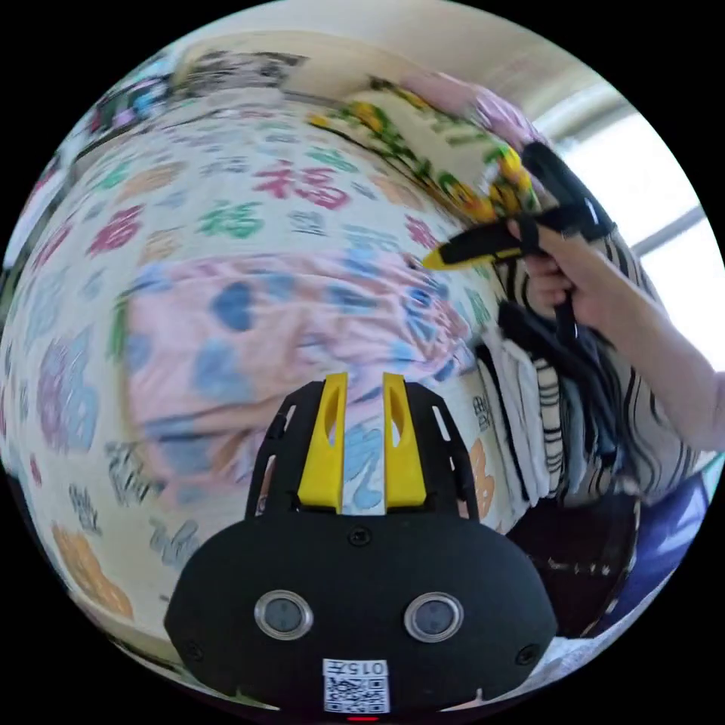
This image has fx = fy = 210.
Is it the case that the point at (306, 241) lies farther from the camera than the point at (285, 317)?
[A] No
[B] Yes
B

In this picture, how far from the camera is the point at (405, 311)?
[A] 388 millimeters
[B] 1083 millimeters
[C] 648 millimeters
A

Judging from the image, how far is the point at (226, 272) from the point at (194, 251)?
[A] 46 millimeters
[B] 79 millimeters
B

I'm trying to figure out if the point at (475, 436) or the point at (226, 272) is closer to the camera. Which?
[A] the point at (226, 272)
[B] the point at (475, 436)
A

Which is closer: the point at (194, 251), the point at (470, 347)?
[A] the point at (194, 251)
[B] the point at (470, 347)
A

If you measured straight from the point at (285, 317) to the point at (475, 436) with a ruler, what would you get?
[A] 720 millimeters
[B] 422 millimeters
B

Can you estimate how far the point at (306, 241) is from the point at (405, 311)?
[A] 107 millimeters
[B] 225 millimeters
B

